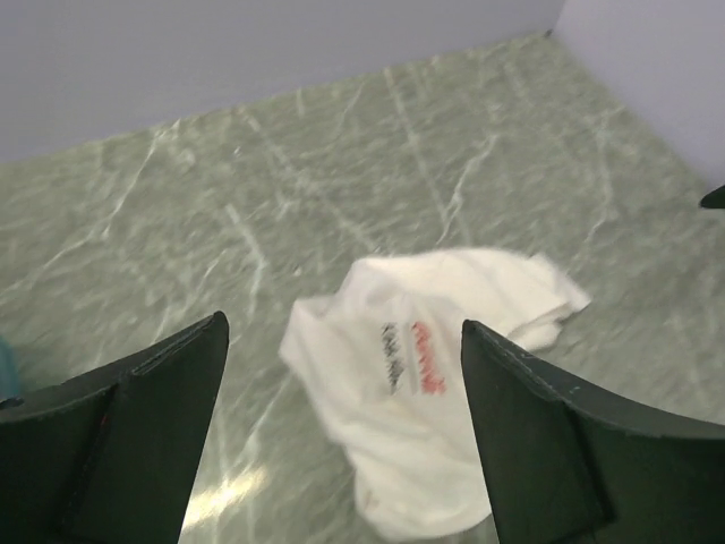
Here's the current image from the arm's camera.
Would you say the shirt near 436,385 is behind the spot at 170,346, depth-wise, from the camera's view? (Y/N)

Y

Quick one: the spot at 326,503 or the spot at 256,62, which is farther out from the camera?

The spot at 256,62 is further away.

Please tell me whether the spot at 327,91 or the spot at 221,213 is farther from the camera.

Looks like the spot at 327,91.

What's the depth of the spot at 269,482 in this frame?

The depth is 0.393 m.

